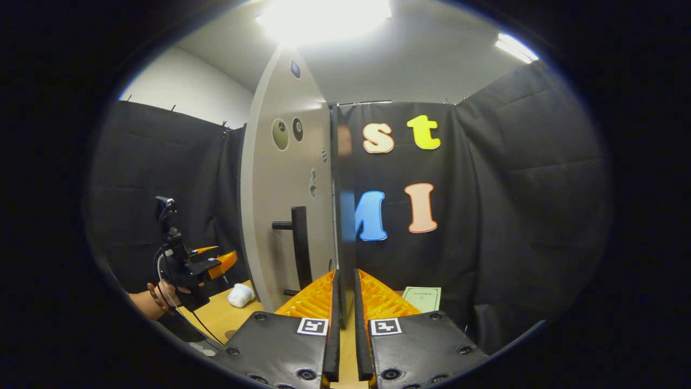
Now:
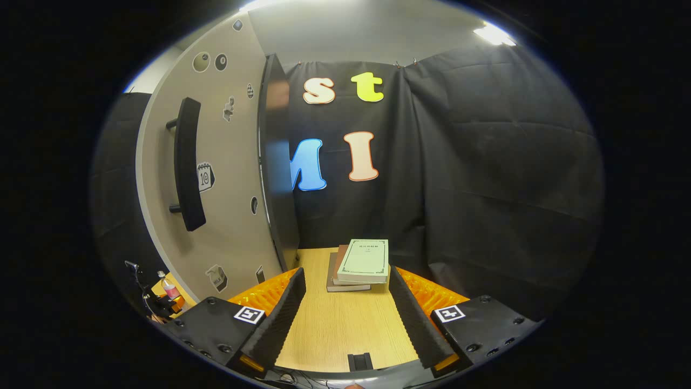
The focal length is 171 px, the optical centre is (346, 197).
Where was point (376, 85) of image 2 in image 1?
[431, 130]
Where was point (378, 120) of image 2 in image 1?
[436, 169]
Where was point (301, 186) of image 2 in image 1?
[363, 236]
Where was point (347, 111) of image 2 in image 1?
[407, 160]
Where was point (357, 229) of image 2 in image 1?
[413, 276]
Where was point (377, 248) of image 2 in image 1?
[430, 296]
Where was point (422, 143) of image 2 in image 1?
[478, 192]
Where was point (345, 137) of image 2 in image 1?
[406, 189]
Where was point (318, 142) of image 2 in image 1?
[381, 195]
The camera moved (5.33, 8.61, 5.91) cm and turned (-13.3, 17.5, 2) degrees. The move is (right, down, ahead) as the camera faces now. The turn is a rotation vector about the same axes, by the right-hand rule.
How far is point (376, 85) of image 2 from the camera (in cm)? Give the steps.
Same point in image 1: (431, 130)
Lens distortion: too large to triangulate
Depth by eye ~ 84.1 cm
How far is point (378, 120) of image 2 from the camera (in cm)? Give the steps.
Same point in image 1: (436, 169)
Lens distortion: too large to triangulate
Depth by eye ~ 85.7 cm
